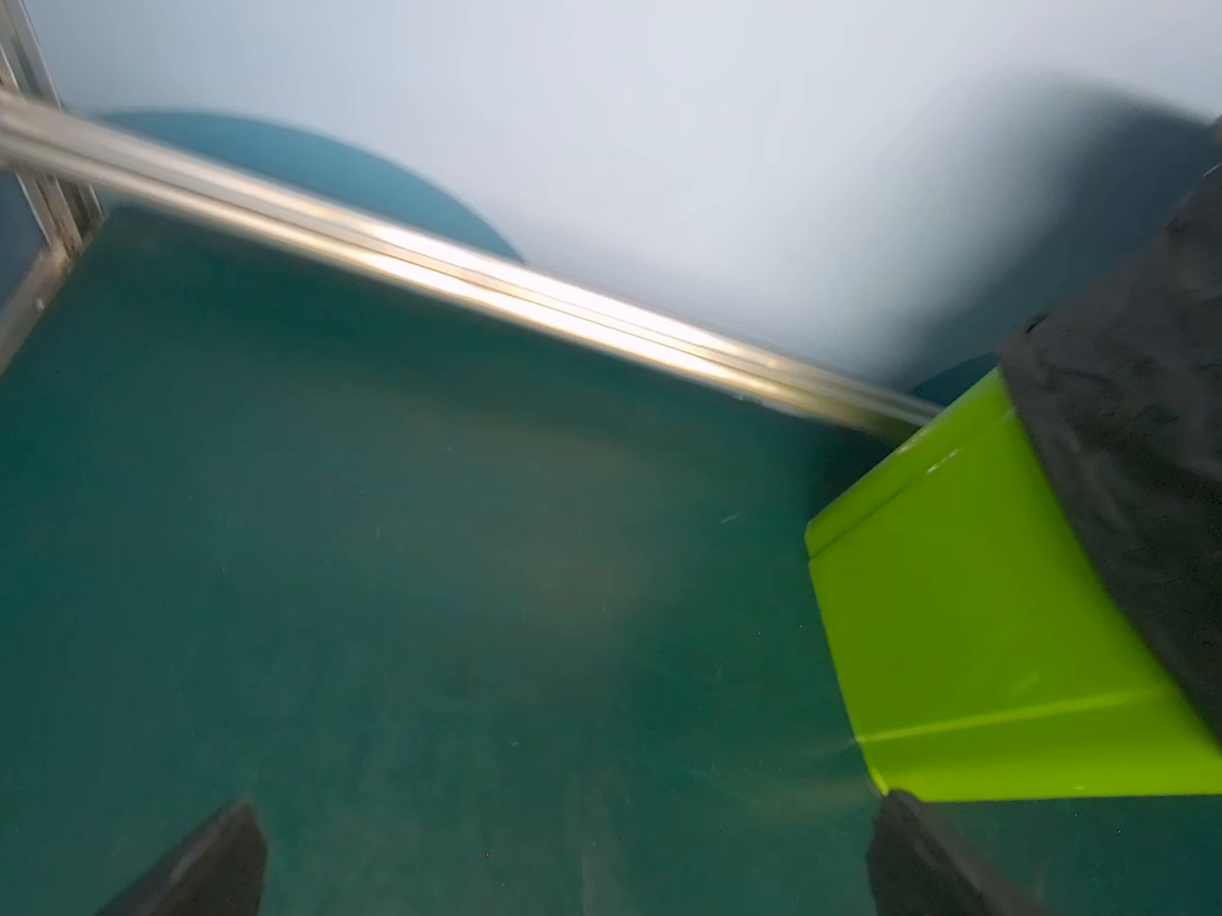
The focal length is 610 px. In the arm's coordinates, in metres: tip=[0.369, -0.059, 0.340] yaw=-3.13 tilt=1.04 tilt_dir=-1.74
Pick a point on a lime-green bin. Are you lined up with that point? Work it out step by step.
Lime-green bin: at (1008, 693)
Spot straight below the gripper: (391, 836)
Offset right in the image ≈ 0.339 m
Offset up in the image ≈ 0.065 m
Image right, in the arm's axes = (cos(yaw), sin(yaw)) = (cos(-3.13), sin(-3.13)) = (-1.000, -0.012)
Image up, in the arm's axes = (-sin(yaw), cos(yaw)) = (0.012, -1.000)
Move = offset right × image right + offset up × image up = 0.339 × (-1.000, -0.012) + 0.065 × (0.012, -1.000) = (-0.338, -0.069) m
New position = tip + move = (0.369, -0.059) + (-0.338, -0.069) = (0.031, -0.128) m
Length of the move = √((-0.338)² + (-0.069)²) = 0.345 m
Lined up (within 0.02 m)? 0.345 ≥ 0.02, so no
